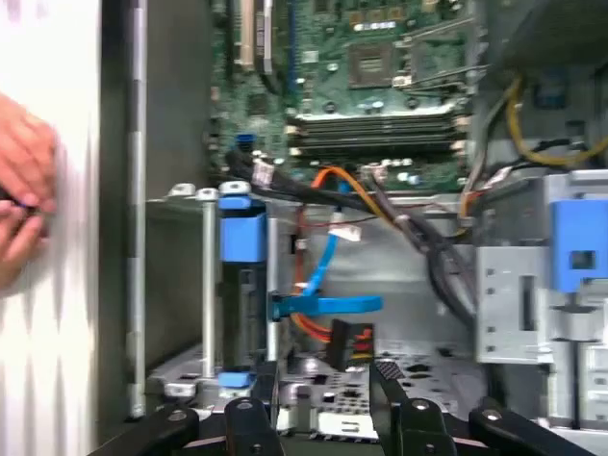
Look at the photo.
> How far is the disk at pixel (247, 299) from where the picture was taken?
That's 23.1cm.
> What distance separates point (52, 220) from the camera?
43.3cm, roughly.
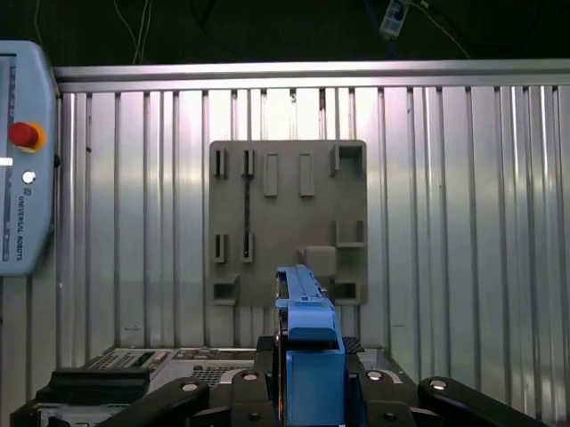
> How far is the teach pendant at pixel (22, 161) from where the picture was taken?
That's 43.7cm.
> What distance separates point (494, 250) from the camera?
47.2cm, roughly.
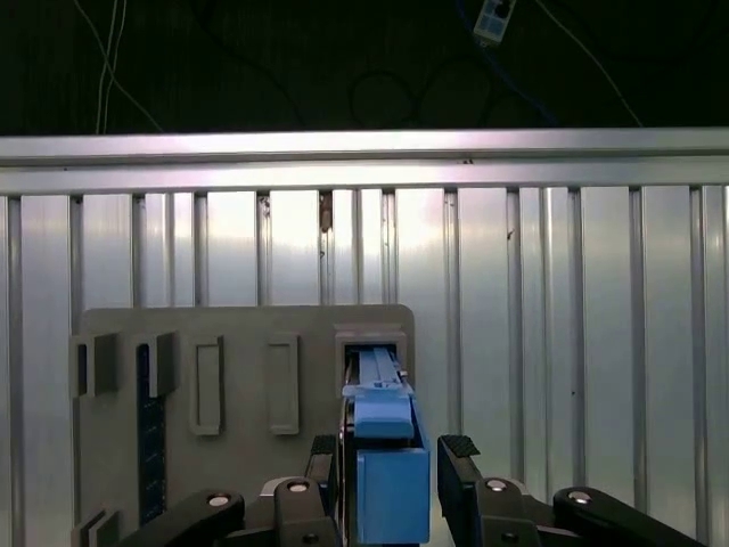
> How far is the disk at pixel (381, 399) from where the picture was taken?
That's 14.0cm.
> What distance separates the fixture at pixel (245, 343) from the camera?
27.6cm, roughly.
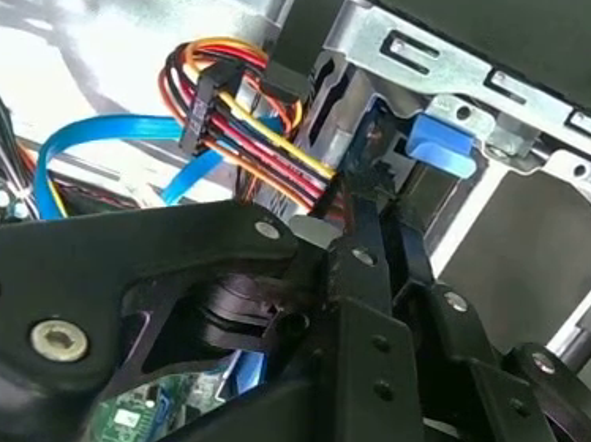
> How far is point (51, 234) from where the picture was taken?
That's 8.5cm.
> What distance separates point (353, 38) from the camera?
12.8cm, roughly.
